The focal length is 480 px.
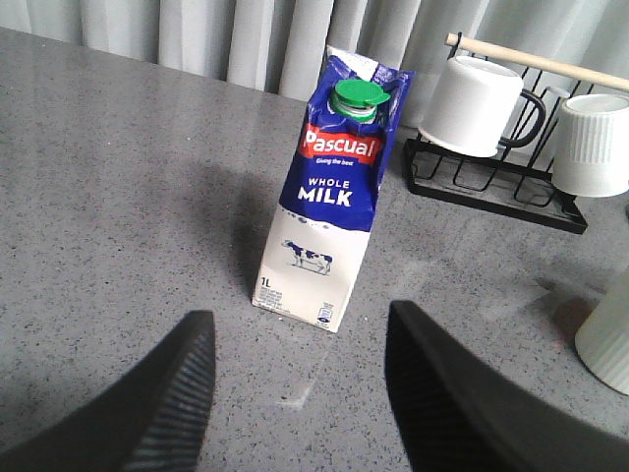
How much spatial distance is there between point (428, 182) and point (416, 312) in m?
0.54

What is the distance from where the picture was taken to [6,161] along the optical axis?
47.4 centimetres

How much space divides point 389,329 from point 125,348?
11.09 inches

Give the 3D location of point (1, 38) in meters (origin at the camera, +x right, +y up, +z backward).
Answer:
(-0.446, 0.249, -0.689)

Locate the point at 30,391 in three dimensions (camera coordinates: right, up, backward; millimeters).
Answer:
(-177, -111, -303)

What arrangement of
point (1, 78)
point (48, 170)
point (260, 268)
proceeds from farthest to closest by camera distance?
point (1, 78), point (48, 170), point (260, 268)

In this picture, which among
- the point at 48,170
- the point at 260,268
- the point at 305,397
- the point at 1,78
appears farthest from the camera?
the point at 1,78

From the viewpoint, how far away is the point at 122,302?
372mm

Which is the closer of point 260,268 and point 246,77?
point 260,268

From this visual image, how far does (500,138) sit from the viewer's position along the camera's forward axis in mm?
563

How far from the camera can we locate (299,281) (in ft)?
1.21

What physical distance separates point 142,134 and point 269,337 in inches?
12.62

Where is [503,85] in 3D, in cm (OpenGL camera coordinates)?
(19.8, 13.6, -51.0)

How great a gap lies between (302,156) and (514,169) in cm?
49.8

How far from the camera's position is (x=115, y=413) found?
0.241ft

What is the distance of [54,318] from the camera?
1.142 ft

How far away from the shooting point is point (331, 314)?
38.1cm

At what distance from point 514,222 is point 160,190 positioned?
16.59 inches

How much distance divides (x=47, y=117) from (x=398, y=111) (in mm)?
433

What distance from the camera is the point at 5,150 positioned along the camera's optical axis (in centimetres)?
48.8

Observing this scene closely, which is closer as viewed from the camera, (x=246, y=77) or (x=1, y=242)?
(x=1, y=242)

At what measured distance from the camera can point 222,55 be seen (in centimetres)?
75.7

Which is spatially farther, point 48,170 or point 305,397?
point 48,170
